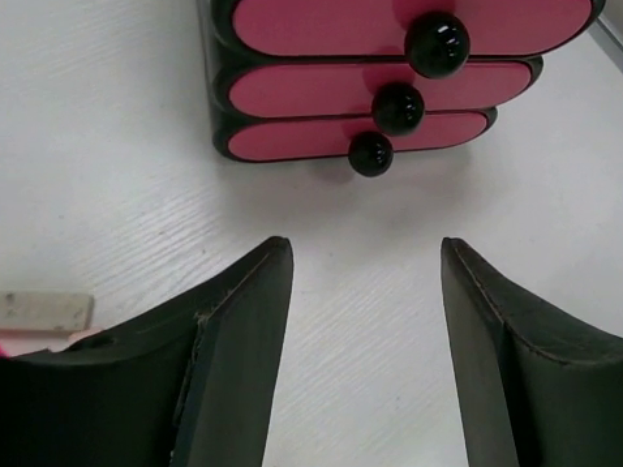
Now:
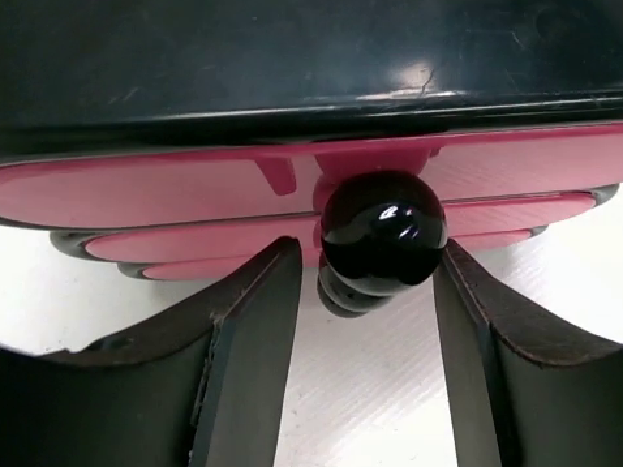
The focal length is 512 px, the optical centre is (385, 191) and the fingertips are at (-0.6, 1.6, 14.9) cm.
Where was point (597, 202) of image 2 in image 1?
[531, 79]
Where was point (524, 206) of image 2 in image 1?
[491, 71]
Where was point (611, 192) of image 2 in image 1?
[539, 68]
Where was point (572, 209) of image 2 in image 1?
[517, 85]
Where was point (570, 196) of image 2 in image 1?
[518, 65]
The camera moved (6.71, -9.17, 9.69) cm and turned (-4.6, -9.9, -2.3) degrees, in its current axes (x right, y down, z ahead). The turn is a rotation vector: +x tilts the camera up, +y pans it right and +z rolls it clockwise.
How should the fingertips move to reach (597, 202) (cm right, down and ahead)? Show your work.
In image 1: (531, 79)
Lens distortion: small
Corrected for the turn = (531, 79) rotated by (4.6, 9.9, 2.3) degrees = (643, 34)
Shift in y = 34 − 202 = -168 px
Pixels from centre = 34 − 191 = -157 px
Depth = (focal length × move down − pixels from centre × move ahead) ÷ shift = (512 × (-9.17) − (-157) × 9.69) ÷ (-168) = (-4695.04 − (-1521.33)) ÷ (-168) = -3173.71 ÷ (-168) = 18.9 cm
Right of the camera = (x − centre x) × depth ÷ focal length = (597 − 385) × 18.9 ÷ 512 = 7.8 cm
Down from the camera = (y − centre y) × depth ÷ focal length = (202 − 191) × 18.9 ÷ 512 = 0.4 cm
Offset = (right, down, depth) − fingertips = (7.8, 0.4, 18.9) − (-0.6, 1.6, 14.9) = (8.4, -1.2, 4.0) cm
Between the fingers? no
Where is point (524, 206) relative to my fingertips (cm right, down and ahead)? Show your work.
In image 1: (491, 71)
Lens distortion: small
Corrected for the turn = (491, 71) rotated by (4.6, 9.9, 2.3) degrees = (597, 25)
Shift in y = 25 − 206 = -181 px
Pixels from centre = 25 − 191 = -166 px
Depth = (focal length × move down − pixels from centre × move ahead) ÷ shift = (512 × (-9.17) − (-166) × 9.69) ÷ (-181) = (-4695.04 − (-1608.54)) ÷ (-181) = -3086.5 ÷ (-181) = 17.1 cm
Right of the camera = (x − centre x) × depth ÷ focal length = (524 − 385) × 17.1 ÷ 512 = 4.6 cm
Down from the camera = (y − centre y) × depth ÷ focal length = (206 − 191) × 17.1 ÷ 512 = 0.5 cm
Offset = (right, down, depth) − fingertips = (4.6, 0.5, 17.1) − (-0.6, 1.6, 14.9) = (5.2, -1.1, 2.2) cm
Between the fingers? no
